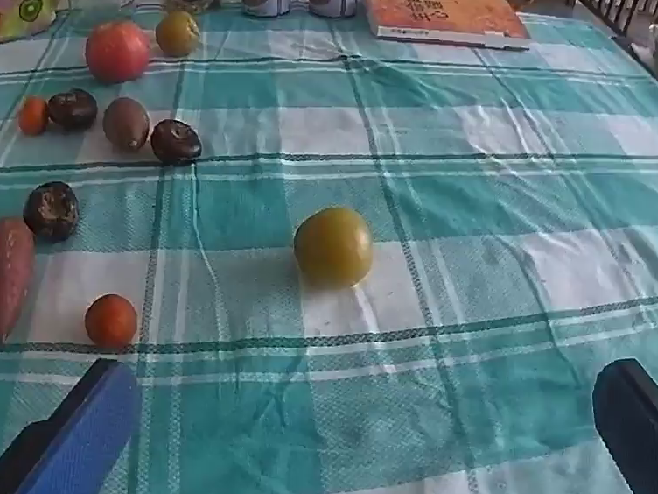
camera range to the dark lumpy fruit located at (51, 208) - 33.0 cm
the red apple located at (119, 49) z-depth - 47.0 cm
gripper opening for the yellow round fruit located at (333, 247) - 4.8 cm
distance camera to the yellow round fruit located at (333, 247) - 32.2 cm
